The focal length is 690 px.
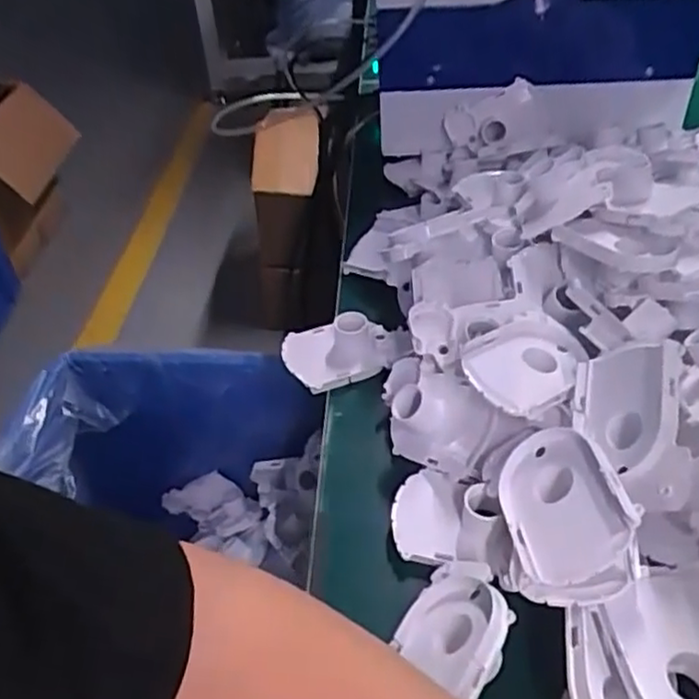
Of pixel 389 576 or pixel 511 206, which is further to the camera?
pixel 511 206

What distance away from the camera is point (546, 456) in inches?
15.58

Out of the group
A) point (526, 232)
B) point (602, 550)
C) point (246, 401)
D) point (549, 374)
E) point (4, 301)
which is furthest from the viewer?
point (4, 301)

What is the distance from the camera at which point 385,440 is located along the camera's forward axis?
50.3 cm

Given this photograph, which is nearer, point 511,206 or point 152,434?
point 511,206

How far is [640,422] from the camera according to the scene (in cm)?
38.3

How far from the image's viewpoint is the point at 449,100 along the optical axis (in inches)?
27.96

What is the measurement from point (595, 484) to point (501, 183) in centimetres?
31.1

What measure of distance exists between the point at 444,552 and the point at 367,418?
13.0 centimetres

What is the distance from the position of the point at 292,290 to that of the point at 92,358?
2.652ft

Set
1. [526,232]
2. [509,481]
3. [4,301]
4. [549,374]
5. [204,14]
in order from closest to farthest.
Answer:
[509,481], [549,374], [526,232], [4,301], [204,14]

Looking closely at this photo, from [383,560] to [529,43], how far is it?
1.949ft

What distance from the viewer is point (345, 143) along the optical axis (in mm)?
906

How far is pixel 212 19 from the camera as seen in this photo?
2160mm

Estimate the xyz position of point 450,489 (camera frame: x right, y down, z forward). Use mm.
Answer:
(66, 92, 452)

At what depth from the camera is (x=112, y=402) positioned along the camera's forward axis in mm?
808

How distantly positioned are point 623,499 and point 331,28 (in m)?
1.135

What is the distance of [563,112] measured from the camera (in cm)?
71.1

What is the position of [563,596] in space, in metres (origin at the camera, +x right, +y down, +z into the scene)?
(0.108, 0.124, 0.348)

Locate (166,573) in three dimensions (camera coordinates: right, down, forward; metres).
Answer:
(-0.071, 0.087, 0.267)

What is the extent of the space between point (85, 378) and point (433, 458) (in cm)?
50.4

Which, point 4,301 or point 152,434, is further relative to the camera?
point 4,301

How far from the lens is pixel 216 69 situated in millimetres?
2344
